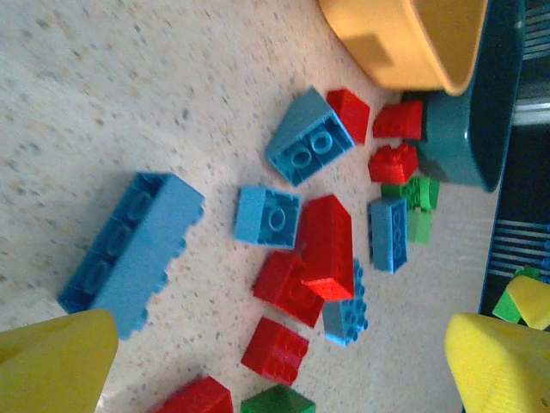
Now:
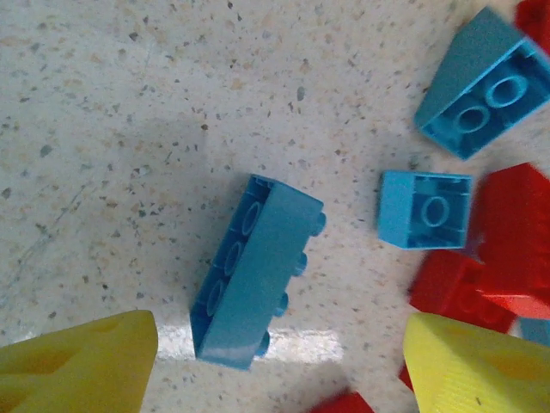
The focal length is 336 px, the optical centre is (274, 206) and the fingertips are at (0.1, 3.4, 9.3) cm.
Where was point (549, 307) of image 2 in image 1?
[344, 289]
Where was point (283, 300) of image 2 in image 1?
[162, 278]
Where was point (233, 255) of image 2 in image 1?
[119, 238]
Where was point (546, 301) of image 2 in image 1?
[342, 285]
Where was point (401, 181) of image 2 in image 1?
[256, 192]
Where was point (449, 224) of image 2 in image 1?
[285, 230]
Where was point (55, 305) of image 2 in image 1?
out of view
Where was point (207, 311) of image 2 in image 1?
[86, 291]
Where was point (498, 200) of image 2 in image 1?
[315, 218]
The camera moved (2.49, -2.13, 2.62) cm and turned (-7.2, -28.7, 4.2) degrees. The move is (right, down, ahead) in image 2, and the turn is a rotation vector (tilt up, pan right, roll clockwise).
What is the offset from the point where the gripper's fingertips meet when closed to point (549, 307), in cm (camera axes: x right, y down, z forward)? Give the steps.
Match in image 1: (344, 289)
Lens distortion: small
With the camera's turn undone = (344, 289) rotated by (7.2, 28.7, -4.2) degrees = (562, 248)
Parallax in y = 248 − 307 = -59 px
Pixels from centre = 248 − 206 = 42 px
Depth = (focal length × move down − pixels from centre × move ahead) ÷ parallax = (336 × (-2.13) − 42 × 2.62) ÷ (-59) = (-715.68 − 110.04) ÷ (-59) = -825.72 ÷ (-59) = 14.0 cm
Right of the camera ≈ 11.6 cm
Down from the camera ≈ 4.3 cm
From the fingertips = (right, down, depth) − fingertips = (11.6, 4.3, 14.0) − (0.1, 3.4, 9.3) = (11.5, 0.9, 4.7) cm
Between the fingers? no
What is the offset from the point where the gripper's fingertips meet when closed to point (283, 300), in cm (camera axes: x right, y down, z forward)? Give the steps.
Match in image 1: (162, 278)
Lens distortion: small
With the camera's turn undone = (162, 278) rotated by (7.2, 28.7, -4.2) degrees = (339, 234)
Parallax in y = 234 − 300 = -66 px
Pixels from centre = 234 − 206 = 28 px
Depth = (focal length × move down − pixels from centre × move ahead) ÷ parallax = (336 × (-2.13) − 28 × 2.62) ÷ (-66) = (-715.68 − 73.36) ÷ (-66) = -789.04 ÷ (-66) = 12.0 cm
Right of the camera = (x − centre x) × depth ÷ focal length = (283 − 274) × 12.0 ÷ 336 = 0.3 cm
Down from the camera = (y − centre y) × depth ÷ focal length = (300 − 206) × 12.0 ÷ 336 = 3.4 cm
From the fingertips = (right, down, depth) − fingertips = (0.3, 3.4, 12.0) − (0.1, 3.4, 9.3) = (0.2, 0.0, 2.7) cm
Between the fingers? no
